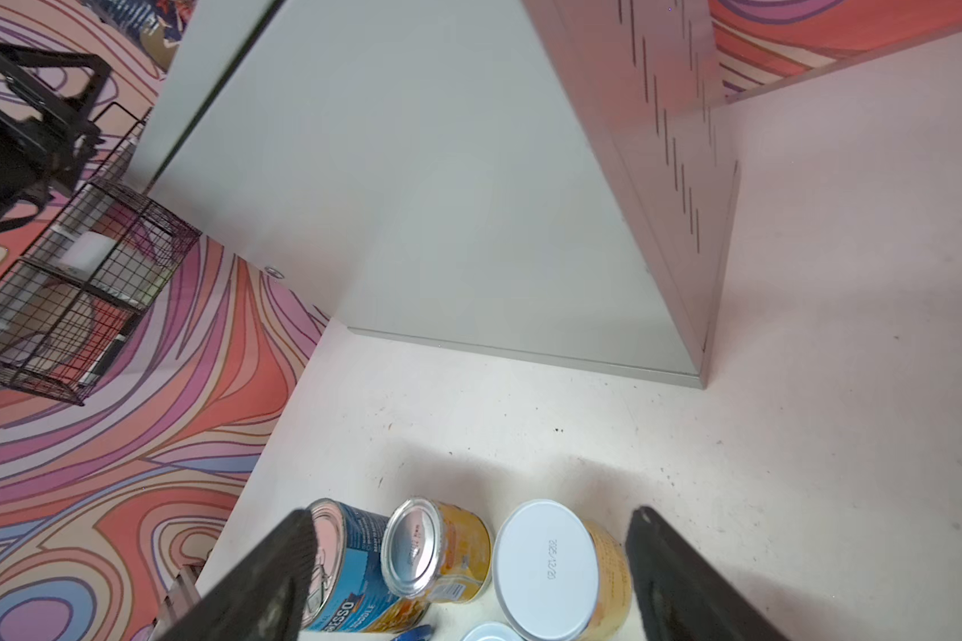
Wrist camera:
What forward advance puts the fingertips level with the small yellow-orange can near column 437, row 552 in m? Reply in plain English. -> To be level with the small yellow-orange can near column 437, row 552, the gripper must still advance 0.115 metres.
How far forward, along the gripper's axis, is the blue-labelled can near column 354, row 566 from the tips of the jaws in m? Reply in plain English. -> Depth-wise, along the approach, the blue-labelled can near column 354, row 566 lies in front of the fingers by 0.117 metres.
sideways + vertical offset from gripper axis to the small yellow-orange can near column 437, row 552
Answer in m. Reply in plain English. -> The alignment correction needed for the small yellow-orange can near column 437, row 552 in the gripper's own frame is 0.021 metres left and 0.187 metres down.
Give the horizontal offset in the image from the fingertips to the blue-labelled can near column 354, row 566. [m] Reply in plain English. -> Laterally, the blue-labelled can near column 354, row 566 lies away from the gripper tips by 0.085 metres left.
